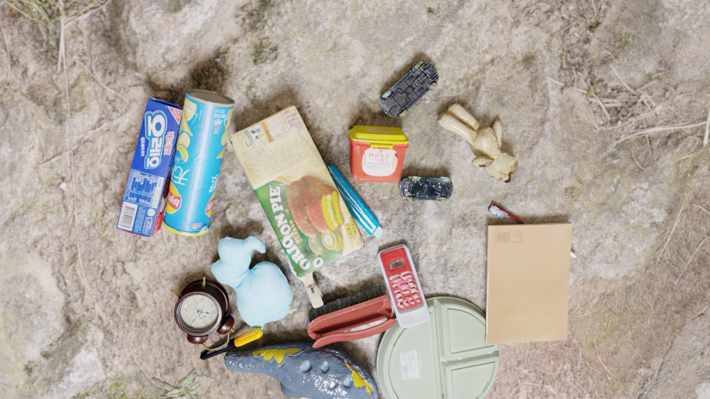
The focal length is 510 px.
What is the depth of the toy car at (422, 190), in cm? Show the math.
Edges: (399, 188), (452, 188)
Physical size across the line of sight ≈ 8.8 cm
Size in the image = 452 − 399 = 53 px
Distance = focal length × physical size / size in the image = 510 × 8.8 / 53 = 84.7 cm
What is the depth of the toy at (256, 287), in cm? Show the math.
Edges: (224, 237), (278, 320)
Physical size across the line of sight ≈ 16.1 cm
Size in the image = √((278 − 224)² + (320 − 237)²) = 99 px
Distance = focal length × physical size / size in the image = 510 × 16.1 / 99 = 82.9 cm
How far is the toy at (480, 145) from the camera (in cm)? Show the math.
Edges: (449, 106), (511, 178)
Physical size across the line of sight ≈ 15.6 cm
Size in the image = √((511 − 449)² + (178 − 106)²) = 95 px
Distance = focal length × physical size / size in the image = 510 × 15.6 / 95 = 83.7 cm
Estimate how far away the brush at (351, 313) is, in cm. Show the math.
Edges: (307, 332), (391, 305)
Physical size across the line of sight ≈ 14.6 cm
Size in the image = √((391 − 307)² + (332 − 305)²) = 88 px
Distance = focal length × physical size / size in the image = 510 × 14.6 / 88 = 84.6 cm
